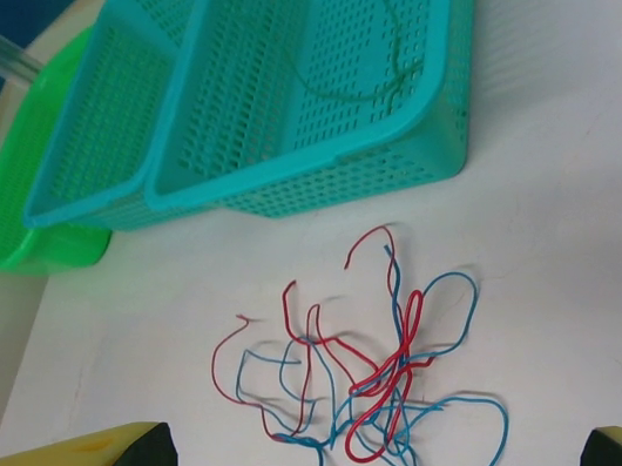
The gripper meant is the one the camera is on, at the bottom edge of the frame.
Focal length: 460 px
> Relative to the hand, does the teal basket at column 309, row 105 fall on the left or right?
left
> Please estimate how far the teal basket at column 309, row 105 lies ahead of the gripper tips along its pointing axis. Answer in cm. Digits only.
40.7
